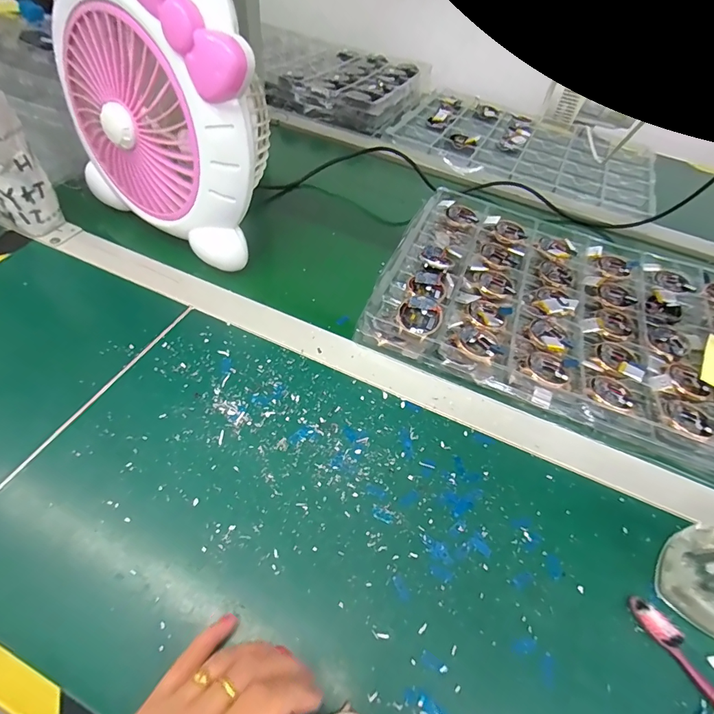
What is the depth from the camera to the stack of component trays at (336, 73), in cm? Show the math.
Edges: (262, 52), (424, 93)
True size across the line of sight ≈ 32.7 cm
Size in the image = √((424 − 262)² + (93 − 52)²) = 167 px
Focal length ≈ 410 px
Depth = focal length × true size ÷ size in the image = 410 × 32.7 ÷ 167 = 80.3 cm
